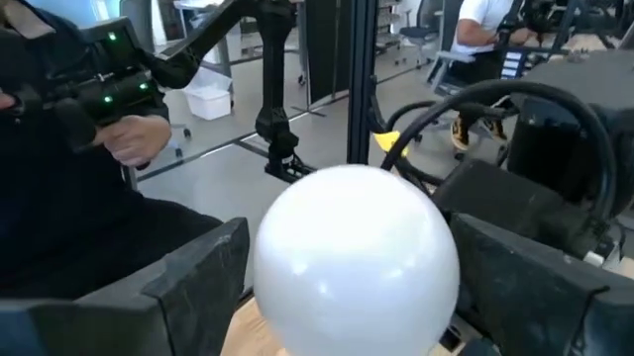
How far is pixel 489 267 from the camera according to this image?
8.4cm

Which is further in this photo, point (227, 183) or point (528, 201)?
point (227, 183)

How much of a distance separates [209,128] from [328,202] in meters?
3.078

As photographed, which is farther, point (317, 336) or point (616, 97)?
point (616, 97)

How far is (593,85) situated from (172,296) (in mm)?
227

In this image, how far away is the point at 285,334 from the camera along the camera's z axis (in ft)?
0.296

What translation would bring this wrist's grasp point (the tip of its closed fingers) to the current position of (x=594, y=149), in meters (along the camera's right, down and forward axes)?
(0.133, -0.035, 0.055)

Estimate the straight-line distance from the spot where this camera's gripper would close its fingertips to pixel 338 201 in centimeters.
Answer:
2.2

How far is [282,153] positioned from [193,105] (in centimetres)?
264.0

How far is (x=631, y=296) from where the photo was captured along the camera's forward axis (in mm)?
57

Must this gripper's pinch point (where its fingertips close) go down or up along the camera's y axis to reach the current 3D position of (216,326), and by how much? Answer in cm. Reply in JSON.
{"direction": "down", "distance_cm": 2.2}

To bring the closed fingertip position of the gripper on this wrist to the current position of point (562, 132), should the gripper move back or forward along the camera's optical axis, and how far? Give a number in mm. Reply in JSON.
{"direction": "forward", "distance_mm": 70}

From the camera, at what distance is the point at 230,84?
10.237 ft

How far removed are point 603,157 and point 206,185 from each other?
2.190 m

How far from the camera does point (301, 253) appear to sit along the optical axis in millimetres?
86

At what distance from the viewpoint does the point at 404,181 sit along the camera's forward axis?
0.103m

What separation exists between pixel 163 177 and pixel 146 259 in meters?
1.692

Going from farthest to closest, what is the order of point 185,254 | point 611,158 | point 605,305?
point 611,158
point 185,254
point 605,305

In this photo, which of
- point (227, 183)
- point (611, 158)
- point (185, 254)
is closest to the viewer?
point (185, 254)

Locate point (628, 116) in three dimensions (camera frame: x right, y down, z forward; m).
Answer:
(0.155, -0.032, 0.158)

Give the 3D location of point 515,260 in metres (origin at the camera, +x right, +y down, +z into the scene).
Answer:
(0.047, 0.019, 0.075)

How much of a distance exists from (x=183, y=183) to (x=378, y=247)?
230.2 cm

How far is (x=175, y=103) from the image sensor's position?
3417 mm

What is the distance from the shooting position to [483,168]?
180 mm

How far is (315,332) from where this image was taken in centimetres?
8.5

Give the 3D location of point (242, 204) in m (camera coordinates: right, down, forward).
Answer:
(-0.458, 0.141, 1.967)

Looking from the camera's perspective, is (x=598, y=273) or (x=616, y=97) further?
(x=616, y=97)
